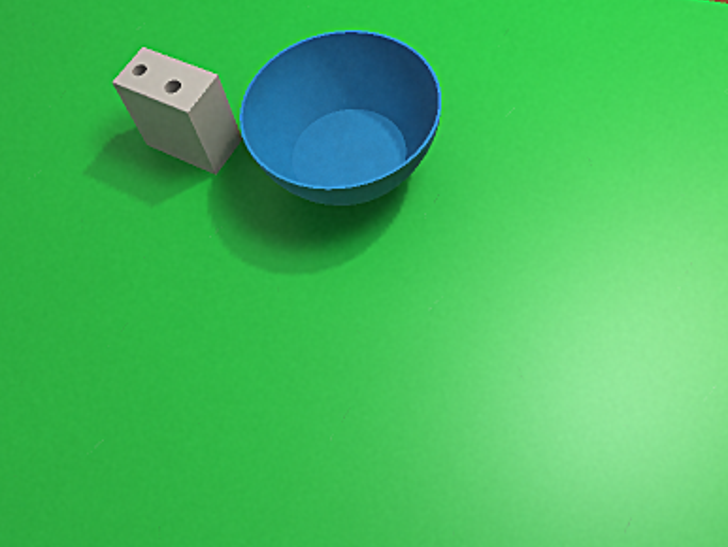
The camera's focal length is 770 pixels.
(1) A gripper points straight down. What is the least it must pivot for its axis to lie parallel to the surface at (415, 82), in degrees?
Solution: 19
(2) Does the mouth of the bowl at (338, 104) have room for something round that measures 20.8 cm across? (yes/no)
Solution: No
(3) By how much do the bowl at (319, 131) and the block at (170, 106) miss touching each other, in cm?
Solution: 1.8
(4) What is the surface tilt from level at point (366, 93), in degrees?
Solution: 57
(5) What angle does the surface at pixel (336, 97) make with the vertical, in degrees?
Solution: 34
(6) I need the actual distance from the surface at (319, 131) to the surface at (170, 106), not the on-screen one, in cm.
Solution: 10.6
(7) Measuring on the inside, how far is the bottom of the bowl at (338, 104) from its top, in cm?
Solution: 5.1
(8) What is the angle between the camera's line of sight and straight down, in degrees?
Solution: 28
